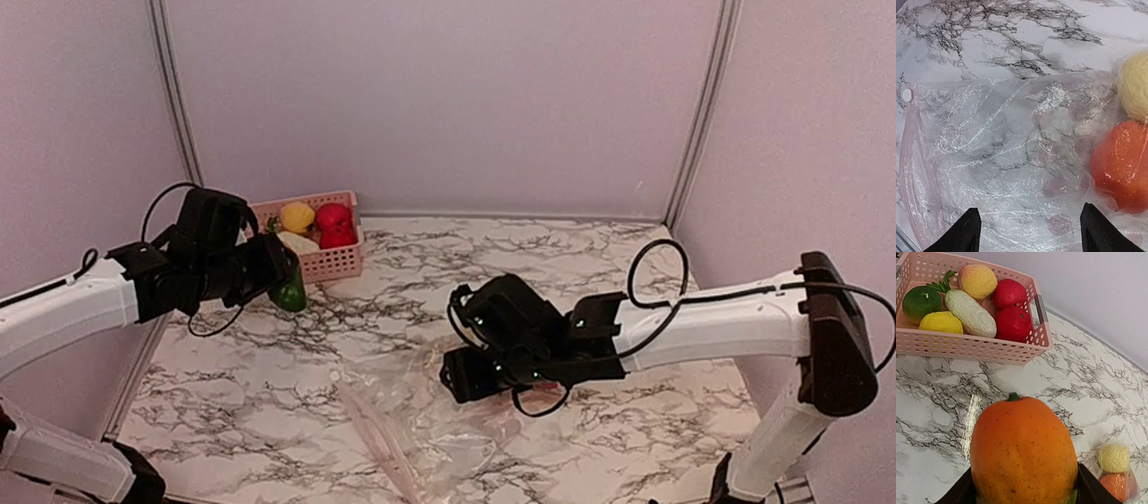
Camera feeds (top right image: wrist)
Point (1104, 36) and the orange-red fruit at (1133, 165): distance (cm)? Just the number.

17.5

Relative to the camera, is point (1057, 162) nearer than the orange-red fruit at (1133, 165)? Answer yes or no.

No

When you look at this picture and think about how far things are from the camera, which would you say is nearer, point (971, 235) or the bag at (999, 146)?

point (971, 235)

Which of these two is further from the camera: point (940, 226), point (964, 243)?

point (940, 226)

What distance separates point (979, 41) from the camera (cm)? Just the number.

24.8

Tell me the distance from the viewpoint to point (1144, 10). Answer in cm. Just the number.

19.9

Camera distance of point (1104, 36) (cm)? Just the number.

20.4

What distance is there between point (971, 235) and the bag at (999, 146) (cm)? Just the number.

13.0

